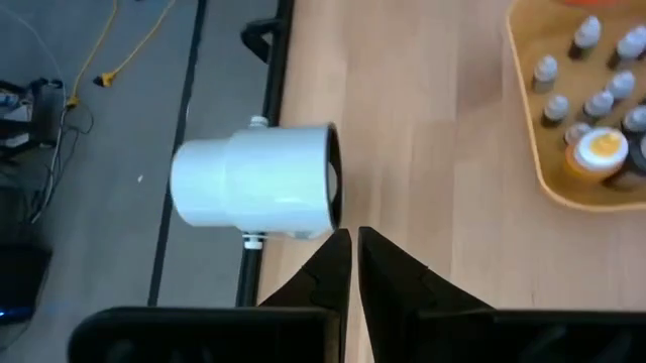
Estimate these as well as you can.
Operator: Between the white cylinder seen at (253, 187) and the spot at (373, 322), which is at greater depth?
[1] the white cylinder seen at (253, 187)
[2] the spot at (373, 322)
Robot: 1
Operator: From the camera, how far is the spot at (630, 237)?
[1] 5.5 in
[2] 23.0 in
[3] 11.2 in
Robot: 3
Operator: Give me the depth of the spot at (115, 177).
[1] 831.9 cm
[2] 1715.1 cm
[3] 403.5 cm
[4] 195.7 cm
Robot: 4
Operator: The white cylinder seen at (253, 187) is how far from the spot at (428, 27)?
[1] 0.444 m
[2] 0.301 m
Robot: 2
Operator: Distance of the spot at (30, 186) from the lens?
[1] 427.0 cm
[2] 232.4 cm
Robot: 2
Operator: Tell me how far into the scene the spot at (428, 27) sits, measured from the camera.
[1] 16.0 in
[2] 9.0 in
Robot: 1
